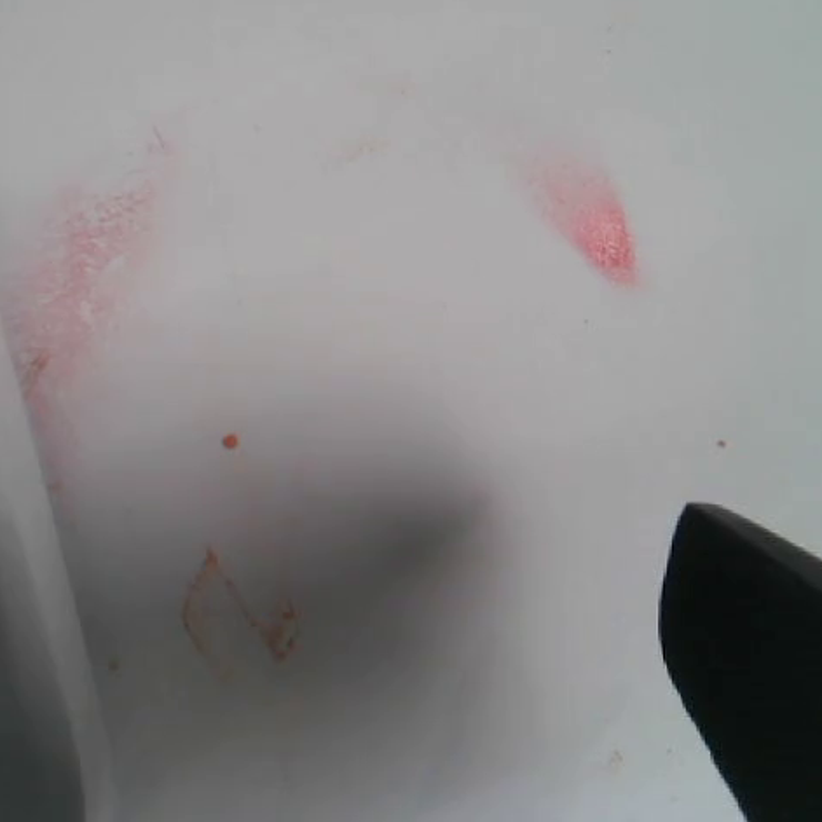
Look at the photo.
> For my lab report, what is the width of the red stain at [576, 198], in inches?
0.5 in wide.
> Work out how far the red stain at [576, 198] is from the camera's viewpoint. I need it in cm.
It's 16.6 cm away.
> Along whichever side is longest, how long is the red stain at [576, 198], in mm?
I'd say 24 mm.
